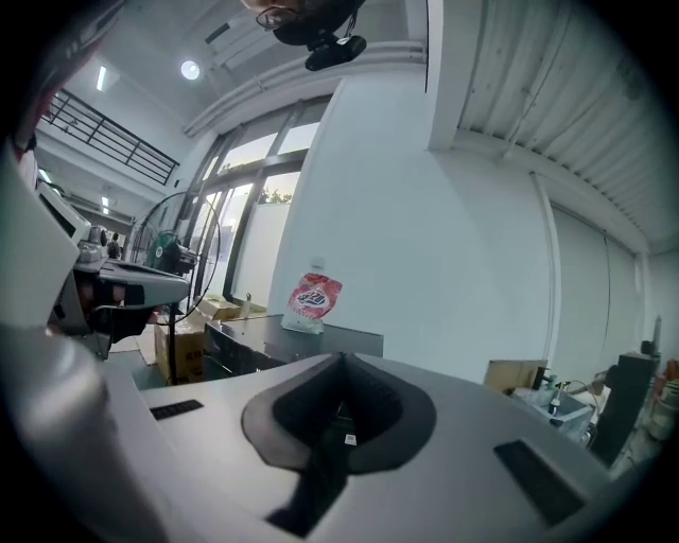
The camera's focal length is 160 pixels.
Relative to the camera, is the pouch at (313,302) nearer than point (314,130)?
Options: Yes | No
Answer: Yes
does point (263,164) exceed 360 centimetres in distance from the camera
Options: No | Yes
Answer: No
